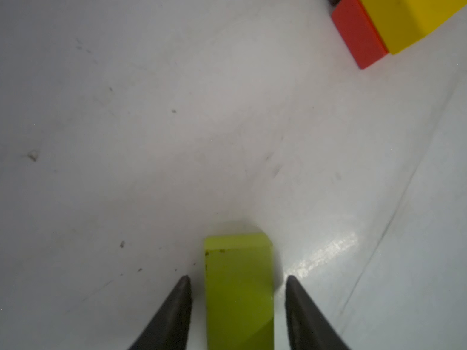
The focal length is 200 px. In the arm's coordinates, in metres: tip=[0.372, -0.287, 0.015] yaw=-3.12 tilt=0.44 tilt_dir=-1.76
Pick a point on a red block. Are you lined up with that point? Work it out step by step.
Red block: at (358, 33)
Where the gripper would land: (237, 290)
Offset right in the image ≈ 0.054 m
Offset up in the image ≈ 0.110 m
Image right, in the arm's axes = (cos(yaw), sin(yaw)) = (cos(-3.12), sin(-3.12)) = (-1.000, -0.022)
Image up, in the arm's axes = (-sin(yaw), cos(yaw)) = (0.022, -1.000)
Move = offset right × image right + offset up × image up = 0.054 × (-1.000, -0.022) + 0.110 × (0.022, -1.000) = (-0.052, -0.111) m
New position = tip + move = (0.372, -0.287) + (-0.052, -0.111) = (0.320, -0.398) m
Length of the move = √((-0.052)² + (-0.111)²) = 0.123 m
Lined up (within 0.02 m)? 0.123 ≥ 0.02, so no
